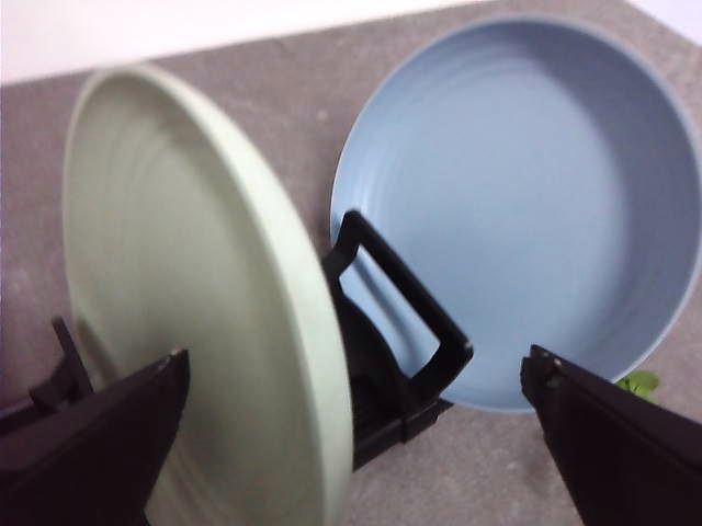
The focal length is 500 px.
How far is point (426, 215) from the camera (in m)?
0.305
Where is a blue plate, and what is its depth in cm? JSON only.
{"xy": [522, 159], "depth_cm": 26.9}
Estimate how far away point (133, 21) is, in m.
0.457
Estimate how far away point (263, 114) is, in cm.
46.7
